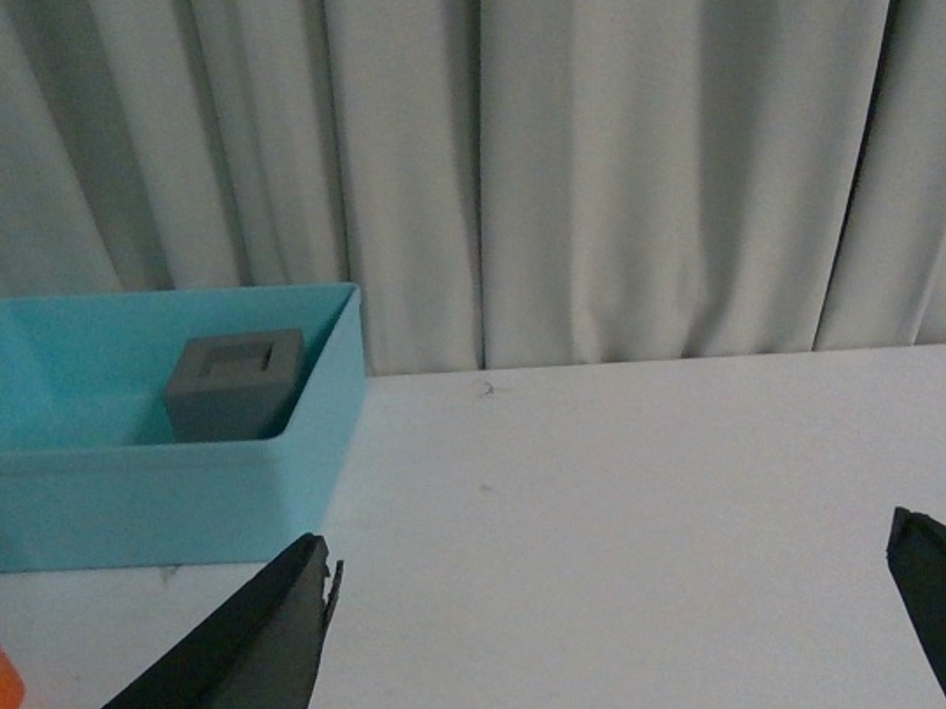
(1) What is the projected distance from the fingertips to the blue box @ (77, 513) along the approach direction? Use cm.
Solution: 25.6 centimetres.
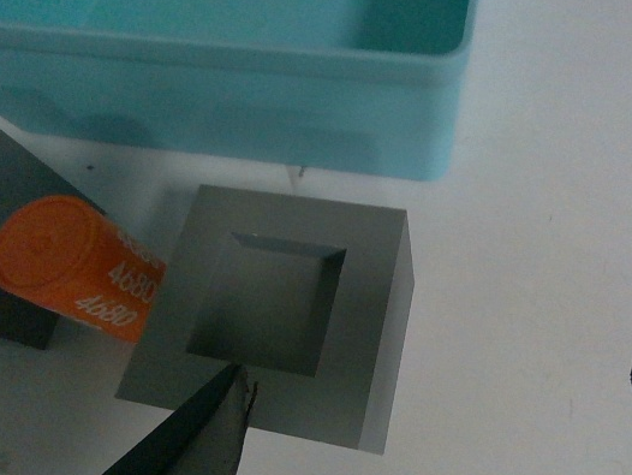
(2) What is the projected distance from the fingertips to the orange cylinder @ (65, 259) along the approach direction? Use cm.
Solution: 8.3 centimetres.
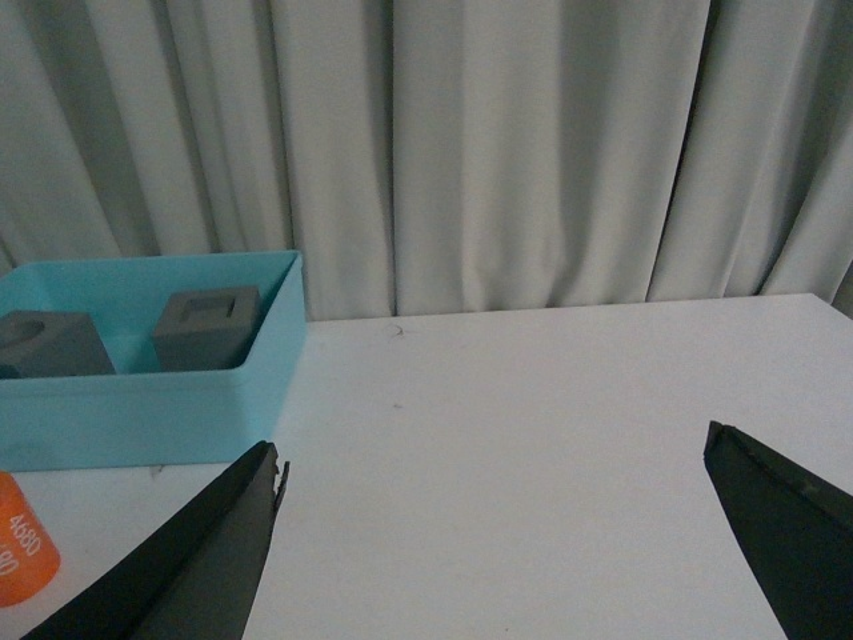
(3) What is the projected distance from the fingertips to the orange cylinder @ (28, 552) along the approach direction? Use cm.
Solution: 15.0 centimetres.
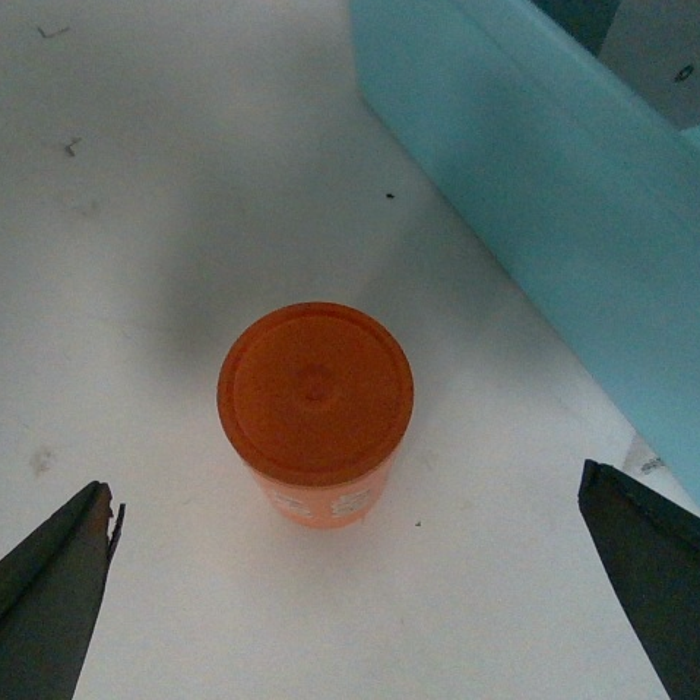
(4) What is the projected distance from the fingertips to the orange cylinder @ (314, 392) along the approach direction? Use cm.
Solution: 3.4 centimetres.
